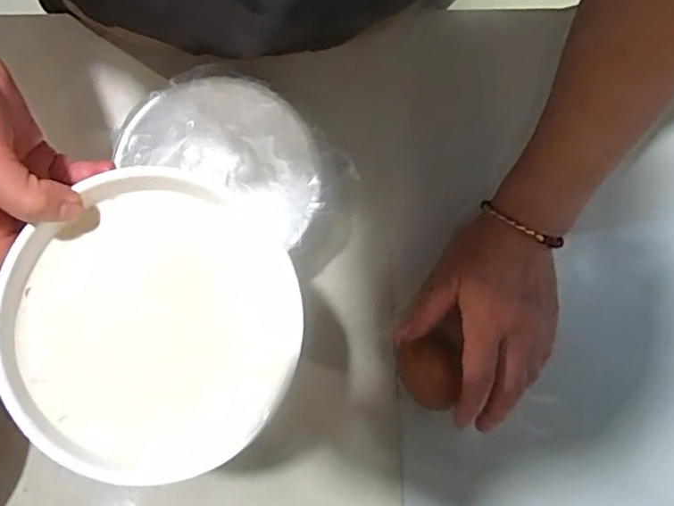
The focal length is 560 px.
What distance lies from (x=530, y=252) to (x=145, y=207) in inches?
10.39

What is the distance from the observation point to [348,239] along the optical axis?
0.476 m

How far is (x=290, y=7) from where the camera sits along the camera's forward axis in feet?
0.800

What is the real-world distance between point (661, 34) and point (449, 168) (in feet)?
0.591

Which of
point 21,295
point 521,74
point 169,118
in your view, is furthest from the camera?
point 521,74

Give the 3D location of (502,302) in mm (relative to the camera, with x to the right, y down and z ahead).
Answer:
(108, 31, 409)

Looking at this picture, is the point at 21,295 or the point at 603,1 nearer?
the point at 21,295

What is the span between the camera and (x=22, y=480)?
1.370 ft

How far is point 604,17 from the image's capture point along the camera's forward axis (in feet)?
1.160

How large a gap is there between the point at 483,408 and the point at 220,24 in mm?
315

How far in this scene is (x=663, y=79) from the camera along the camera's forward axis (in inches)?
13.42

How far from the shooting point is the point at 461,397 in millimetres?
430

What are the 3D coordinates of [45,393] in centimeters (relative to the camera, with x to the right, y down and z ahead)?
(-14.7, 7.1, 26.9)

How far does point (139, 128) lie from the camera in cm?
39.3

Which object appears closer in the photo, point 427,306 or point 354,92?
point 427,306

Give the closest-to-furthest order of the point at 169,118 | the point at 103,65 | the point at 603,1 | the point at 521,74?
the point at 603,1
the point at 169,118
the point at 103,65
the point at 521,74

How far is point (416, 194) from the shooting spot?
0.484 meters

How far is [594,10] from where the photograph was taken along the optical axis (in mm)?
361

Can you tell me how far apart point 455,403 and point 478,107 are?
0.240 metres

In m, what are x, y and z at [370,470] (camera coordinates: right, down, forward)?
(0.022, 0.167, 0.464)

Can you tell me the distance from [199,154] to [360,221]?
14.5cm

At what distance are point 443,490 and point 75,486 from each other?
0.285 meters

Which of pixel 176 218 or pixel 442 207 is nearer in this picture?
pixel 176 218
